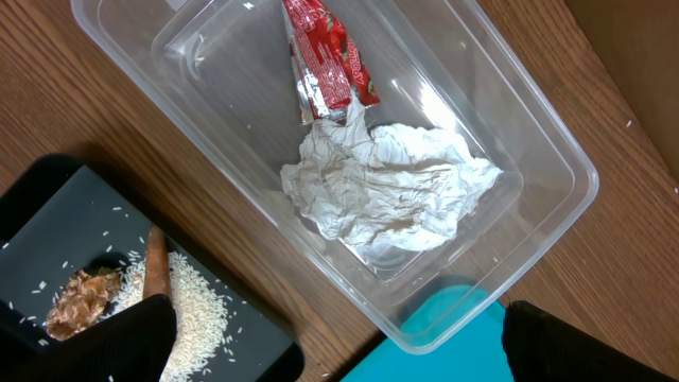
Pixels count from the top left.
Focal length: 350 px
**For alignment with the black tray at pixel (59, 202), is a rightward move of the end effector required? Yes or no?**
No.

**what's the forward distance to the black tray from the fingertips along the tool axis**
~7.3 in.

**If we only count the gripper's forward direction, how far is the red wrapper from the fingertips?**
~8.4 in.

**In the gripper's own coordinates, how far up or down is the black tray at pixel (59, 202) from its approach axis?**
2.5 in down.

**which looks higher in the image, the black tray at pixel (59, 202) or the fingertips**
The black tray at pixel (59, 202).

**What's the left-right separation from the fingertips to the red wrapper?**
0.3 in to the left.

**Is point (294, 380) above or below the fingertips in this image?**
Below.

